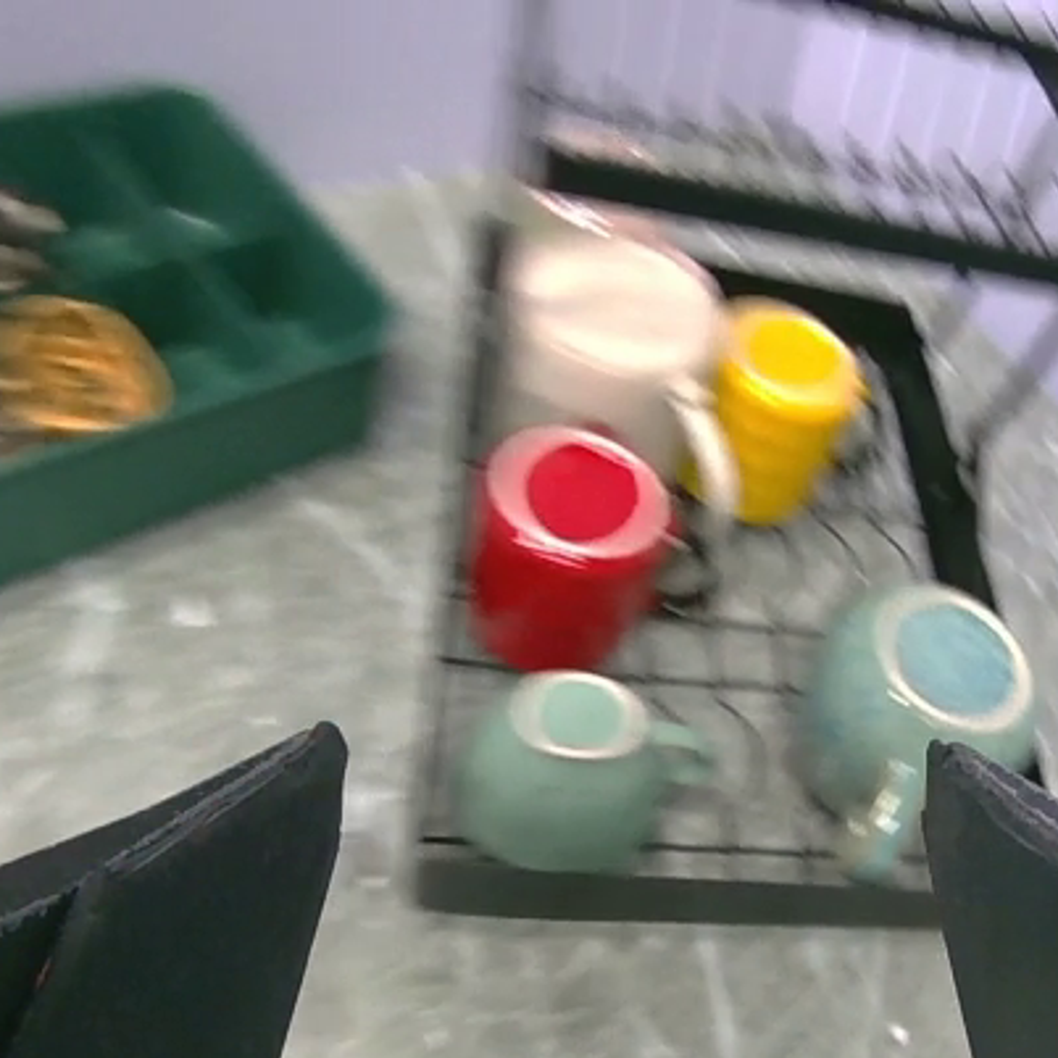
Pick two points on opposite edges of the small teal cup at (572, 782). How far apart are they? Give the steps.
Real size ≈ 9.1 cm
Edge pixels: (480, 721), (653, 836)
Size in the image = sqrt((653 - 480)^2 + (836 - 721)^2) = 208 px
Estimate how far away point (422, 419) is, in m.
0.60
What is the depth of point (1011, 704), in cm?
44.6
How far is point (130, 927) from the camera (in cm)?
9.1
